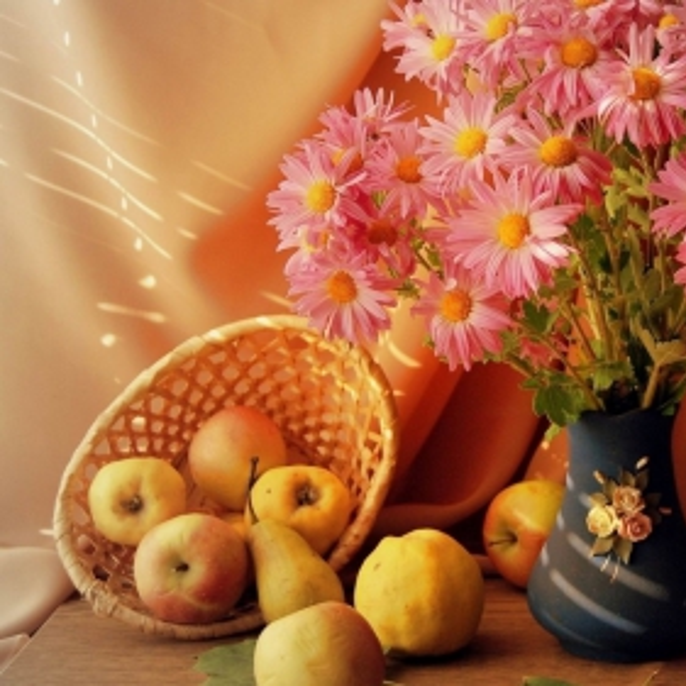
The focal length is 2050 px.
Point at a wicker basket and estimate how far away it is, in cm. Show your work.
Location: (196, 389)
Edges: (59, 548), (372, 360)
Apparent size = √((372 - 59)² + (548 - 360)²) = 365 px
Real size ≈ 24.3 cm
Depth = focal length · real size / apparent size = 2050 · 24.3 / 365 = 136.5 cm
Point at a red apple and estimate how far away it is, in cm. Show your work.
Location: (191, 570)
Edges: (137, 594), (245, 545)
Apparent size = √((245 - 137)² + (594 - 545)²) = 119 px
Real size ≈ 7.1 cm
Depth = focal length · real size / apparent size = 2050 · 7.1 / 119 = 122.3 cm
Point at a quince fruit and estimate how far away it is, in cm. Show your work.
Location: (421, 594)
Edges: (372, 552), (472, 638)
Apparent size = √((472 - 372)² + (638 - 552)²) = 132 px
Real size ≈ 7.8 cm
Depth = focal length · real size / apparent size = 2050 · 7.8 / 132 = 121.1 cm
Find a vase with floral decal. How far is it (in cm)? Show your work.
Location: (621, 548)
Edges: (618, 416), (626, 660)
Apparent size = √((626 - 618)² + (660 - 416)²) = 244 px
Real size ≈ 14.2 cm
Depth = focal length · real size / apparent size = 2050 · 14.2 / 244 = 119.3 cm
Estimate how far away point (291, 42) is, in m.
1.389
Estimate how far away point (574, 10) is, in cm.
106.3
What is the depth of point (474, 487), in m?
1.460
